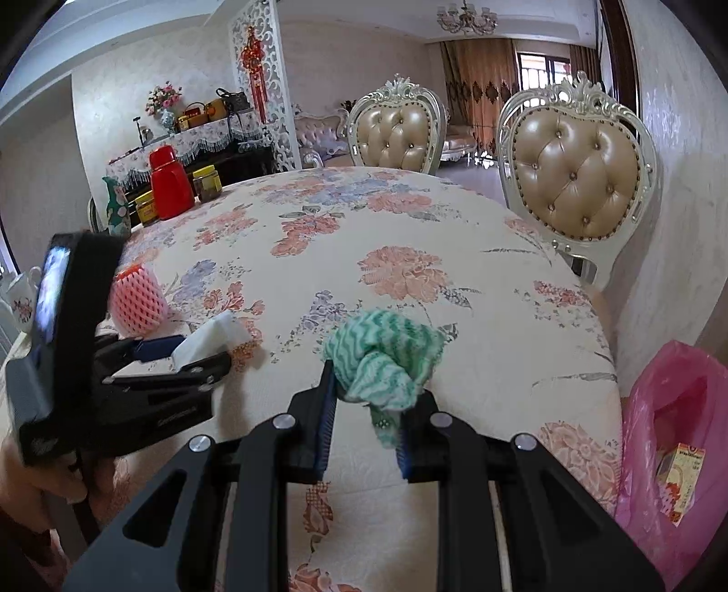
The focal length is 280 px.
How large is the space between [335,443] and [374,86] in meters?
4.632

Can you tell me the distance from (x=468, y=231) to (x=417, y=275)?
134mm

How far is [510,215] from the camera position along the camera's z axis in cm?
39.2

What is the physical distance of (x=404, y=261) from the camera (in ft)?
1.016

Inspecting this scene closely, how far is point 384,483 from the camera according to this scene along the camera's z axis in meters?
0.129

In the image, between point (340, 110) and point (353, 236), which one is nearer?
point (353, 236)

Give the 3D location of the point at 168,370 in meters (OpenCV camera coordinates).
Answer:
(-0.184, 0.066, 0.212)

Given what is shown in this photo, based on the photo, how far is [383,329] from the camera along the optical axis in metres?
0.105

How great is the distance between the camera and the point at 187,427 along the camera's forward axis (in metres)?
0.121

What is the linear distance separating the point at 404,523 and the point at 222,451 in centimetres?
10.1

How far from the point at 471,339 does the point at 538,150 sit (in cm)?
78.4

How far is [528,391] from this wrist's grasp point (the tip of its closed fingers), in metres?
0.117

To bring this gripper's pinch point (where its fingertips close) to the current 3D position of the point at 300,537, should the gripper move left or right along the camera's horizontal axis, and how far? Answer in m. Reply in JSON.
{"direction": "left", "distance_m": 0.034}

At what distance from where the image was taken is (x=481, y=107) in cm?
398.2

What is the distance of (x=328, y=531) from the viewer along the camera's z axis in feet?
0.353

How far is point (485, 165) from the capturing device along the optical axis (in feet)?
13.591

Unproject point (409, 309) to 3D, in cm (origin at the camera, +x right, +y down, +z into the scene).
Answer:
(4.0, 0.9, 24.3)

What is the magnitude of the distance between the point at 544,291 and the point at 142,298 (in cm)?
42.9

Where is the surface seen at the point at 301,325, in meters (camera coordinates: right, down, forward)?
(-0.054, 0.023, 0.243)

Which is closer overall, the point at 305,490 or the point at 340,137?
the point at 305,490

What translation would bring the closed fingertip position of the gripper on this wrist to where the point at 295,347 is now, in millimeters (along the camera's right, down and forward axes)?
(-56, 2, 93)

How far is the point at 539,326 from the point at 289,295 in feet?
0.788

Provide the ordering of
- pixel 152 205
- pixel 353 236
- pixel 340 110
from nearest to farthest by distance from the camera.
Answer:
pixel 353 236
pixel 152 205
pixel 340 110

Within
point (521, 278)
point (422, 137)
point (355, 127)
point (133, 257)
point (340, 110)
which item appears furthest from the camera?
point (340, 110)

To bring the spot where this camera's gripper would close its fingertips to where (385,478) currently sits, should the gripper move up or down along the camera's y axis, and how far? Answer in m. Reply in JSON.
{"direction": "down", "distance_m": 0.061}

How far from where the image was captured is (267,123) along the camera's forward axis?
2214 mm
